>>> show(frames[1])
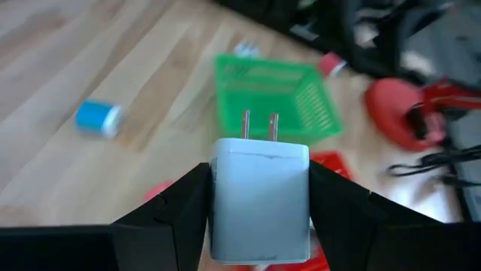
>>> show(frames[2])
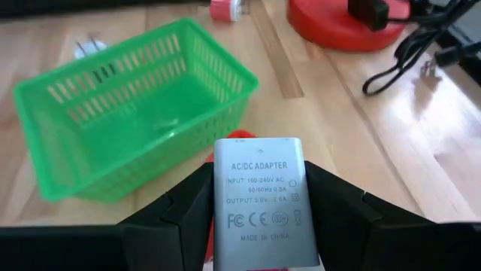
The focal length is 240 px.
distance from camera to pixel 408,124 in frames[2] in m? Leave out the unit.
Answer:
0.231
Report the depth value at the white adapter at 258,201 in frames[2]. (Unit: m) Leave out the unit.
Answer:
0.088
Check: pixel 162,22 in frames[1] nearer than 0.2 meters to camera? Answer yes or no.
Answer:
no
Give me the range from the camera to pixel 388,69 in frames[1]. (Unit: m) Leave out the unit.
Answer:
0.485
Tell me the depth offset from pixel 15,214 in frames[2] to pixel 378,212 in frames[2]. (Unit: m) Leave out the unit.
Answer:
-0.122
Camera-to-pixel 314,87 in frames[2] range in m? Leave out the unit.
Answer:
0.255
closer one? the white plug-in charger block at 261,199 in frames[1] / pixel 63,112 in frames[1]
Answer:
white plug-in charger block at 261,199 in frames[1]
